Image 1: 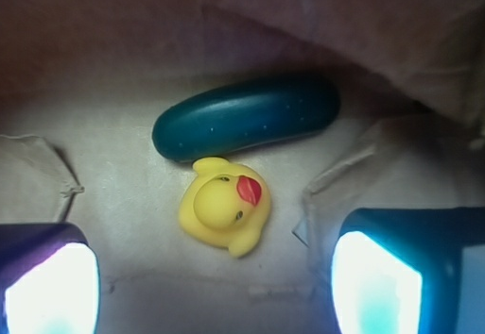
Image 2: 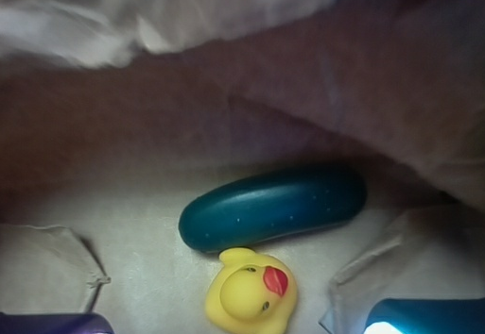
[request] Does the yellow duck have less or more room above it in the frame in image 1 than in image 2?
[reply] less
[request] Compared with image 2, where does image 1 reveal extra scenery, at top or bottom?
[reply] bottom
